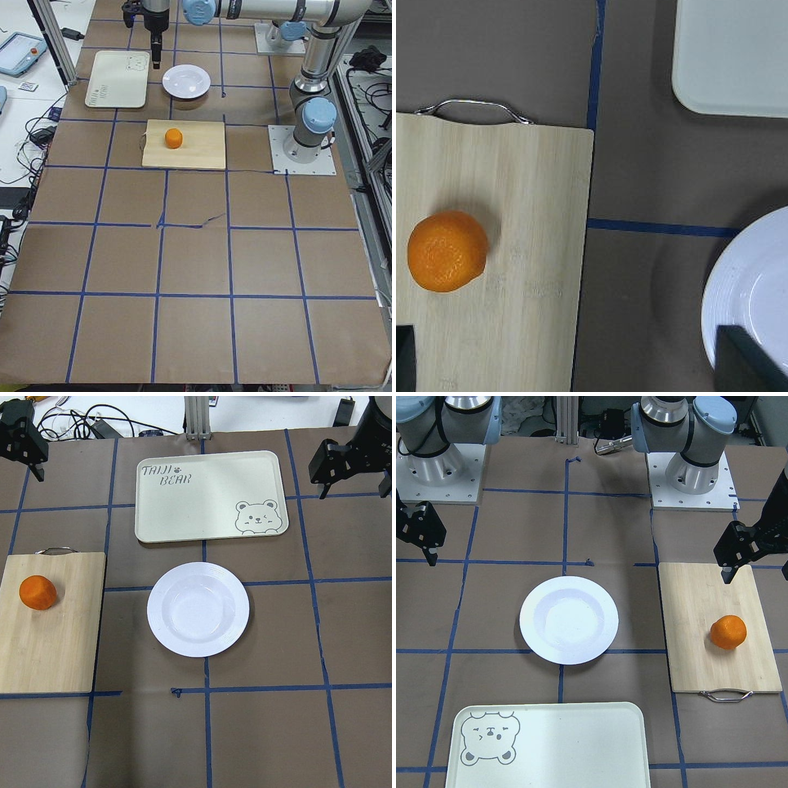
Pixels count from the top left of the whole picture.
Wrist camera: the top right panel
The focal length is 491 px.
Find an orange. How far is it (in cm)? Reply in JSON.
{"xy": [448, 251], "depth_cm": 42.1}
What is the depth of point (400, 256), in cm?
49.4
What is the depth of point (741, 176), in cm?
49.0
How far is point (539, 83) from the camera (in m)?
0.490
